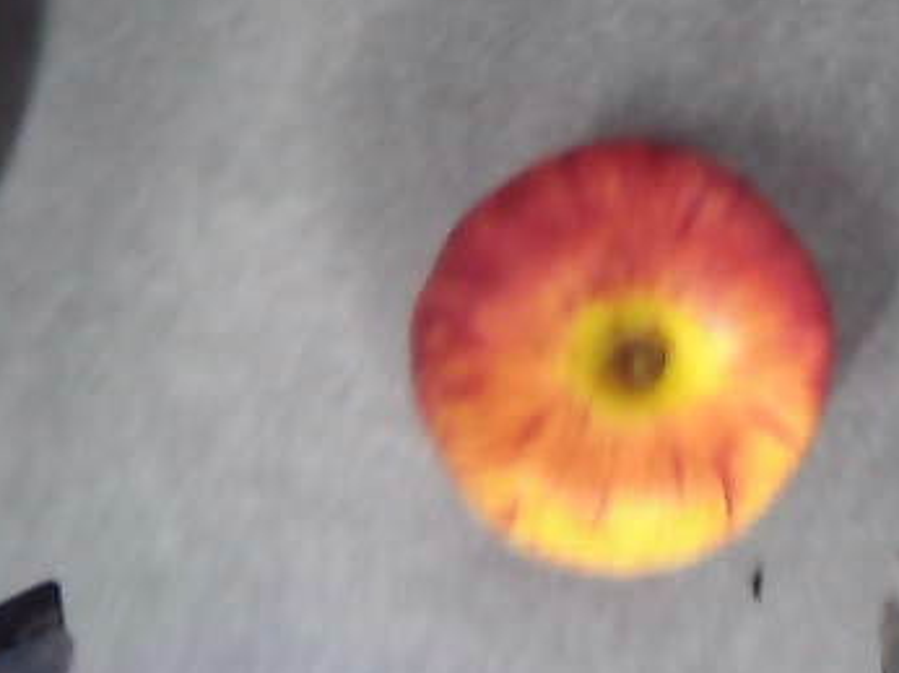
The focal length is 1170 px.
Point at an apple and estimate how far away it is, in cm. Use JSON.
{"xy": [619, 331], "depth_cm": 18.2}
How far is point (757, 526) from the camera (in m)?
0.237
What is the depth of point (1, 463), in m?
0.257
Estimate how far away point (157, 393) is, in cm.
25.3
